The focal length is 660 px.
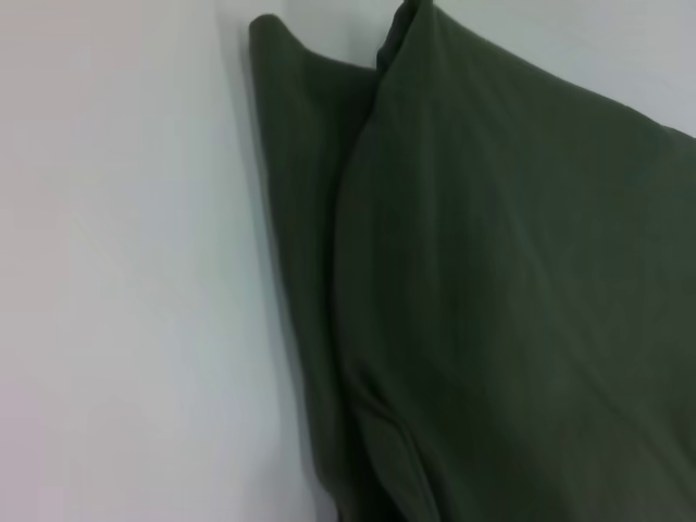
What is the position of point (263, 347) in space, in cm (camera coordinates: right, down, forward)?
(-2.4, 2.6, 20.9)

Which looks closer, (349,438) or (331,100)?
(349,438)

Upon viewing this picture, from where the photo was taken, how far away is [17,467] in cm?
16.0

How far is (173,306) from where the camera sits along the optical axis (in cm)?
19.8

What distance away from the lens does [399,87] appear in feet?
0.869

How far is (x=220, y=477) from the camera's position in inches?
7.28

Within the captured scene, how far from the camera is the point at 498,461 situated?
0.227 metres

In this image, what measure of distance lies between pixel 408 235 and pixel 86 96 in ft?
0.383

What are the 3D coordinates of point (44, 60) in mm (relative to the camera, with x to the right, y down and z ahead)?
(-92, -64, 208)

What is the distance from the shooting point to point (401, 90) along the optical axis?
26.5 cm

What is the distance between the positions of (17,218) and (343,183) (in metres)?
0.110

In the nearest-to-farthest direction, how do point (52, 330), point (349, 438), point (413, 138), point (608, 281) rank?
1. point (52, 330)
2. point (349, 438)
3. point (413, 138)
4. point (608, 281)

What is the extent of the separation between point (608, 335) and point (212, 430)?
19.1 cm

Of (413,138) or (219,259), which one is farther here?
(413,138)

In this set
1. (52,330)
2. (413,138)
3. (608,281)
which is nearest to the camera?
(52,330)

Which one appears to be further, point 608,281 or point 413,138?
point 608,281

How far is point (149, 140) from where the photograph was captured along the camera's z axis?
0.217 meters

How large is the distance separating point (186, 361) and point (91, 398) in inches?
1.10

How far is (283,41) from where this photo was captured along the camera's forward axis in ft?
0.853

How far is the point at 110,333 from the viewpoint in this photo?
18.5 cm

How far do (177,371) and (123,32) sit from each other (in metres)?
0.120

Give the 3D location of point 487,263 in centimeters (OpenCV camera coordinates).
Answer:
(5.6, 0.0, 25.2)

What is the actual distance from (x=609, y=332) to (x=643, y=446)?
0.166 ft
